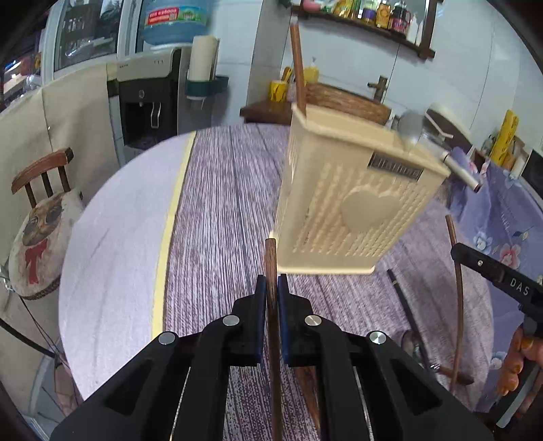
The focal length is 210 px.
- the surface at (251,204) or the surface at (286,231) in front: The surface at (286,231).
- the surface at (289,300) compared to the surface at (176,263), nearer: The surface at (289,300).
- the surface at (158,238) camera distance: 21.7 centimeters.
- distance the surface at (176,263) to the surface at (289,300): 15.4 centimeters.
